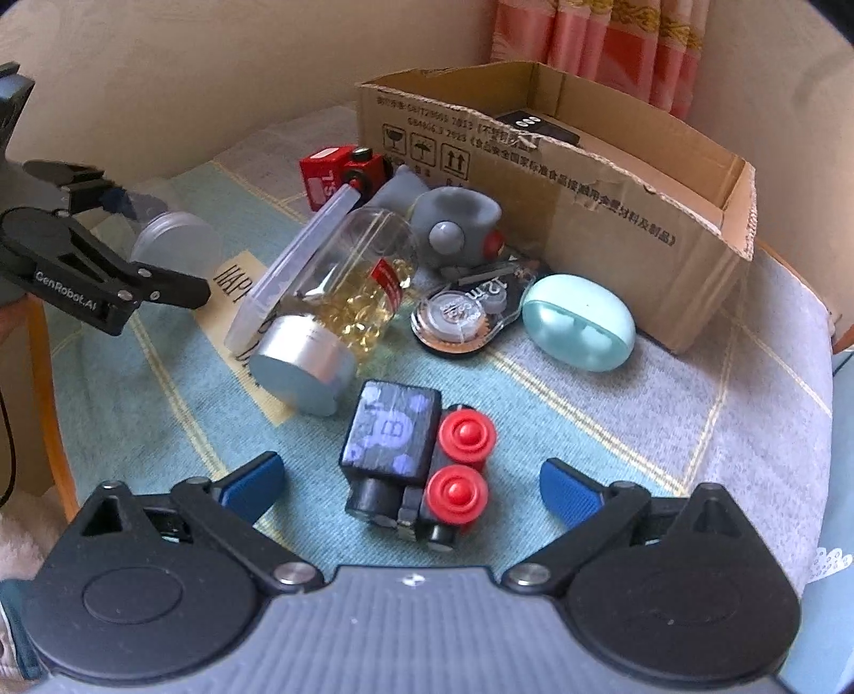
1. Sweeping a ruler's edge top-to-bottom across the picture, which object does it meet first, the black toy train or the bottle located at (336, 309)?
the bottle
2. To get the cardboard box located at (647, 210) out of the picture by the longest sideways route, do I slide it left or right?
left
